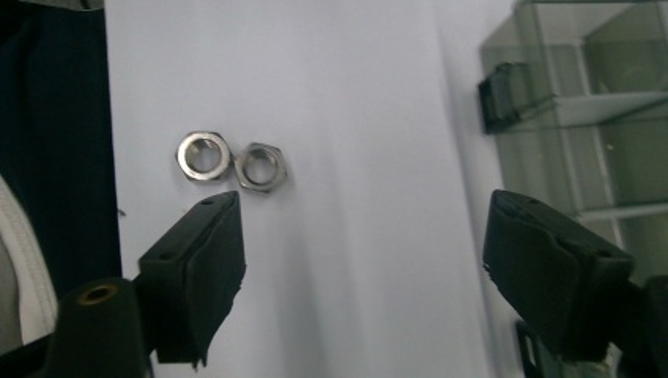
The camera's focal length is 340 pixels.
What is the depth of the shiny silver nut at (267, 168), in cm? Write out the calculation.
True size ≈ 2.1 cm
Endpoints: (235, 168), (285, 168)
Size in the image = 285 - 235 = 50 px
Distance = focal length * true size / size in the image = 340 * 2.1 / 50 = 14.3 cm
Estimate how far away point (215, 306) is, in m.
0.076
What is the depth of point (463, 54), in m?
0.181
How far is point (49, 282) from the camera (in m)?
0.180
